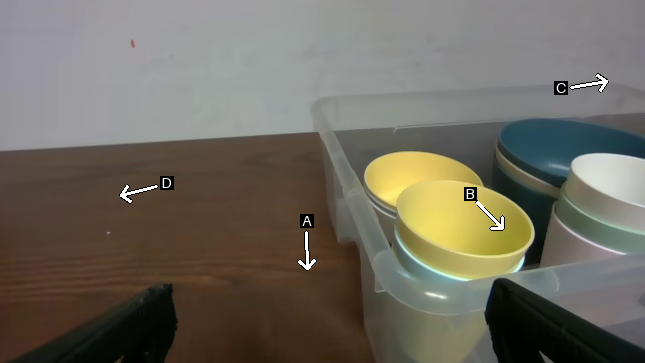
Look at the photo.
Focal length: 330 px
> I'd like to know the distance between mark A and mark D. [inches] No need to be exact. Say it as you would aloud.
Twelve inches
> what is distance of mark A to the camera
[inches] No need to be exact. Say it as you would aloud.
Thirteen inches
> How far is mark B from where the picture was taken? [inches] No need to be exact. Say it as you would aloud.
Eight inches
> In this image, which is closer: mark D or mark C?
Mark D
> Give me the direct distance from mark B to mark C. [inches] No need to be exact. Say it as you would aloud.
Twenty-seven inches
